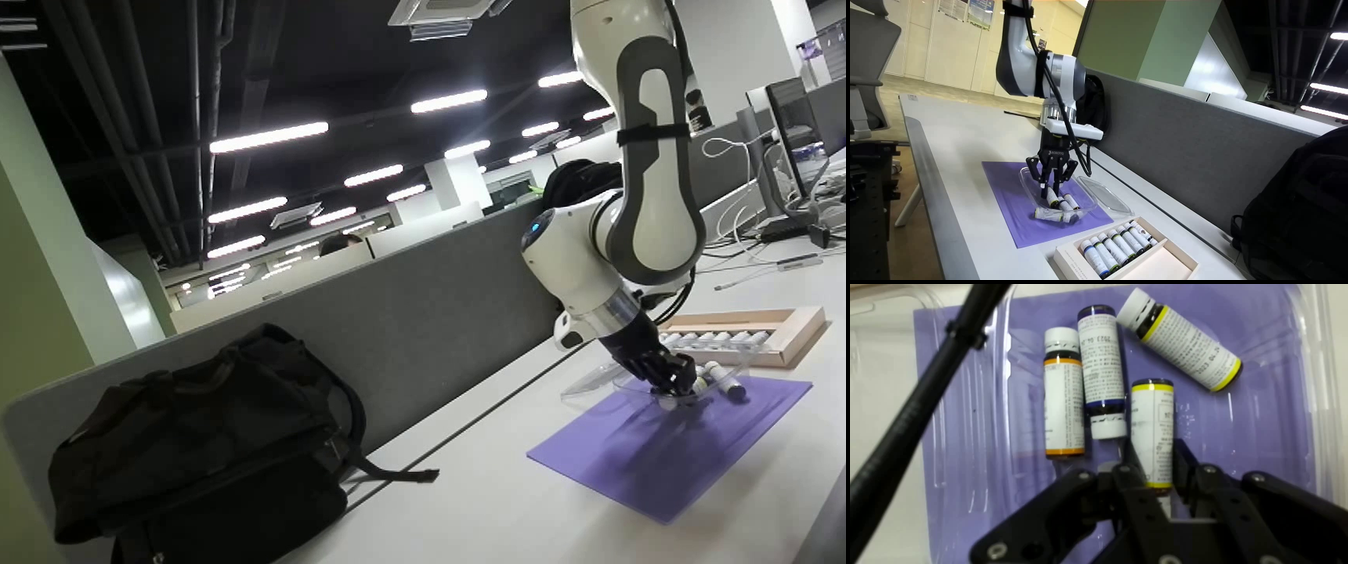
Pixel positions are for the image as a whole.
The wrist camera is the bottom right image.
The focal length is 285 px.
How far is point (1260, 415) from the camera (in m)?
0.190
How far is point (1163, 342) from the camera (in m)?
0.163
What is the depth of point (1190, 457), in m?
0.146
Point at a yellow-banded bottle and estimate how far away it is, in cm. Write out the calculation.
Position in the image: (1152, 427)
Edge pixels: (1134, 447), (1172, 448)
Size in pixels = sqrt((1172 - 1134)^2 + (448 - 447)^2) = 38 px
Real size: about 2.2 cm
Depth = focal length * real size / size in pixels = 285 * 2.2 / 38 = 16.5 cm
